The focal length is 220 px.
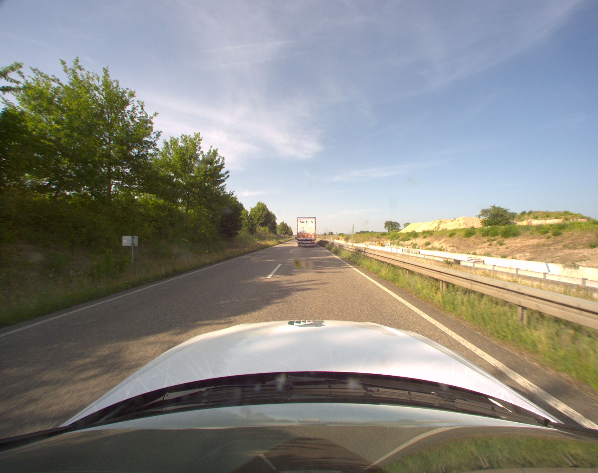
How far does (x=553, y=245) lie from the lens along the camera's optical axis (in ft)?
129

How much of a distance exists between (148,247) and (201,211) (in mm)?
10645

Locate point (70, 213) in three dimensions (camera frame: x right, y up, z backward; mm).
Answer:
(-11079, 1000, -10661)

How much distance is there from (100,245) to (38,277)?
10.3 feet

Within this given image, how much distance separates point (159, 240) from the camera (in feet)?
47.5

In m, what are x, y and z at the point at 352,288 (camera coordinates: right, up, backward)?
(1.41, -1.51, -6.38)

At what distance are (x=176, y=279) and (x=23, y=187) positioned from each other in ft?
20.9

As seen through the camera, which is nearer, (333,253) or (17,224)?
(17,224)

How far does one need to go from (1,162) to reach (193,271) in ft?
21.8

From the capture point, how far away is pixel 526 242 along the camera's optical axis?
45.0 metres

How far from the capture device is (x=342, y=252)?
17480 millimetres

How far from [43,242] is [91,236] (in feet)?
4.98

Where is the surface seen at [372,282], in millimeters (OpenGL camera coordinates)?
(2257, -1509, -7295)

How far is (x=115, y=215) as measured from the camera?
492 inches

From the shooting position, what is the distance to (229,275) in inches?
353

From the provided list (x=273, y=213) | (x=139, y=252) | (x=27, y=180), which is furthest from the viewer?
(x=273, y=213)

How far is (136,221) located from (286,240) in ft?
180

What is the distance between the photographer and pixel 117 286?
675 centimetres

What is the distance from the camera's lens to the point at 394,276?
7.38 meters

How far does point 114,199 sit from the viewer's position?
476 inches

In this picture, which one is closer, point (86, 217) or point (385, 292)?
point (385, 292)

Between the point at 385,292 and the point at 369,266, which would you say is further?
the point at 369,266

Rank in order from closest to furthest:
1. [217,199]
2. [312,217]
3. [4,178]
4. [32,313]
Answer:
[32,313]
[4,178]
[217,199]
[312,217]
